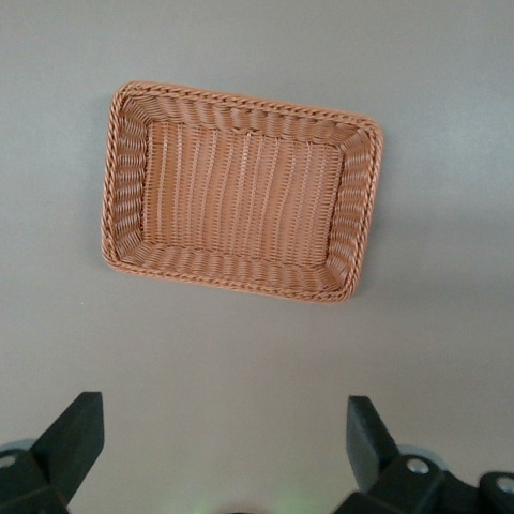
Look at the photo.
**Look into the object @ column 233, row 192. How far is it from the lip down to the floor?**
About 57 mm

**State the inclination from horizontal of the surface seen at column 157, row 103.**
About 65 degrees

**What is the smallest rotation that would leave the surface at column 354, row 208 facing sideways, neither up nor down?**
About 23 degrees

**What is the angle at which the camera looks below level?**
About 79 degrees

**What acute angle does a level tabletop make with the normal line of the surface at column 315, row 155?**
About 89 degrees

